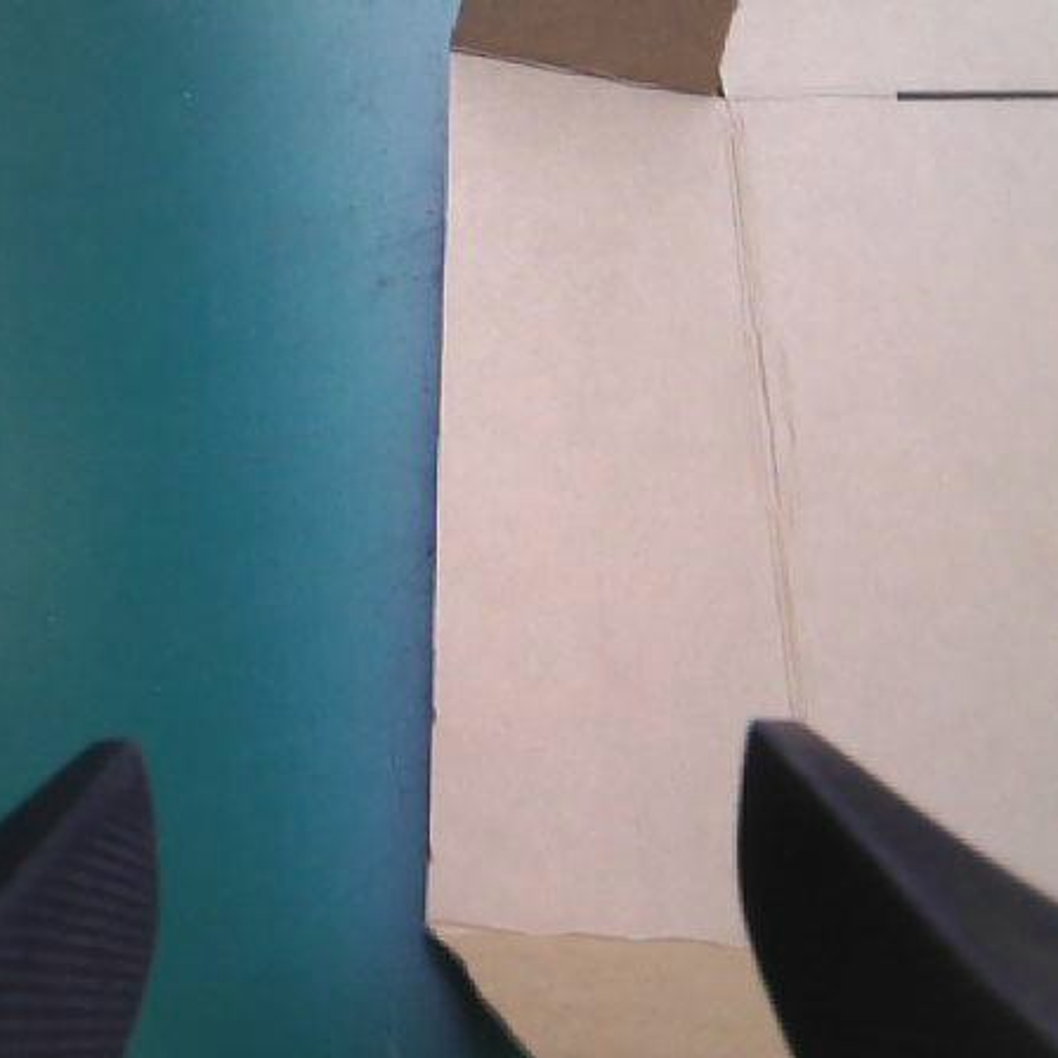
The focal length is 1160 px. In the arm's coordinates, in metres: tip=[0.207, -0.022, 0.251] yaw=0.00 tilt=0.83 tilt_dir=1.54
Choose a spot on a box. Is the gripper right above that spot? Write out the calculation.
Box: pixel (752, 473)
Spot straight below the gripper: (419, 980)
Offset right in the picture ≈ 0.100 m
Offset up in the picture ≈ 0.136 m
Picture right, in the arm's axes = (cos(yaw), sin(yaw)) = (cos(0.00), sin(0.00)) = (1.000, 0.000)
Picture up, in the arm's axes = (-sin(yaw), cos(yaw)) = (0.000, 1.000)
Move = offset right * picture right + offset up * picture up = 0.100 * (1.000, 0.000) + 0.136 * (0.000, 1.000) = (0.100, 0.136) m
Target = tip + move = (0.207, -0.022) + (0.100, 0.136) = (0.307, 0.114) m
Length of the move = sqrt(0.100^2 + 0.136^2) = 0.169 m
Lined up (within 0.02 m)? 0.169 >= 0.02, so no
